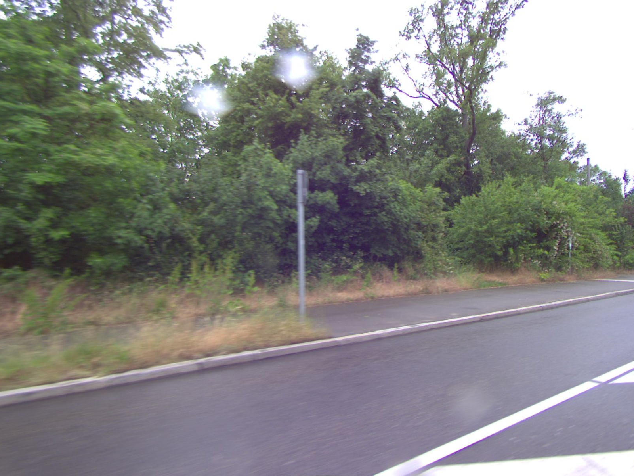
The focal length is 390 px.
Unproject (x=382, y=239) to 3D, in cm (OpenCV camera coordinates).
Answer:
(260, 6, 1532)

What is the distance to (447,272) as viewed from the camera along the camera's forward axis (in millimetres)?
16703

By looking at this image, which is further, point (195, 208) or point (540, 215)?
point (540, 215)

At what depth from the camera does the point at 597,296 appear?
1206 centimetres

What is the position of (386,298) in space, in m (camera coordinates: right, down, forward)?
(2.26, 1.89, 12.70)

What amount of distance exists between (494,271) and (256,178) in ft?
42.7

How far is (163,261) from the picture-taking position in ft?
34.9

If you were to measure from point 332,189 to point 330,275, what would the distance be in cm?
295

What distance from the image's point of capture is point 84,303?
9756 mm

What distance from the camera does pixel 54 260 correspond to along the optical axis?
10.3 m

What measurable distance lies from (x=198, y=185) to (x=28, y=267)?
5.04m

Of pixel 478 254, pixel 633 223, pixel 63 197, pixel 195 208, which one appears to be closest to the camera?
pixel 63 197

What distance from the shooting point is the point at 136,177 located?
10513 millimetres

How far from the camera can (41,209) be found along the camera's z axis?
30.1 ft

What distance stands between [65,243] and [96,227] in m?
1.39

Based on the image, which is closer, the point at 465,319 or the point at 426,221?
the point at 465,319

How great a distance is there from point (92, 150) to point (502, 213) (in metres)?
16.1

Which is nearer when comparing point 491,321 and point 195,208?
point 491,321

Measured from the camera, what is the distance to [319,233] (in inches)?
564

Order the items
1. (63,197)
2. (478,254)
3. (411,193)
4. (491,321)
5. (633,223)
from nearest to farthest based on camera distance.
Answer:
(491,321) → (63,197) → (411,193) → (478,254) → (633,223)

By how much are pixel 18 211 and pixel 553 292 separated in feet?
49.5

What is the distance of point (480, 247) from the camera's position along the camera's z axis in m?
18.4

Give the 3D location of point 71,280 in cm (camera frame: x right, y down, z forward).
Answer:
(-605, 101, 977)
